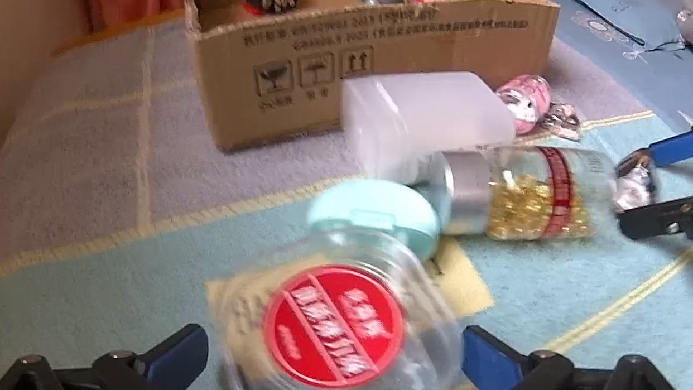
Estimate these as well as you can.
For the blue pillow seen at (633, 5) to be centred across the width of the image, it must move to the left.
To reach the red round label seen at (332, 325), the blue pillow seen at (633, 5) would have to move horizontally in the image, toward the left.
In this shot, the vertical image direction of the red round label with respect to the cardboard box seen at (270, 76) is down.
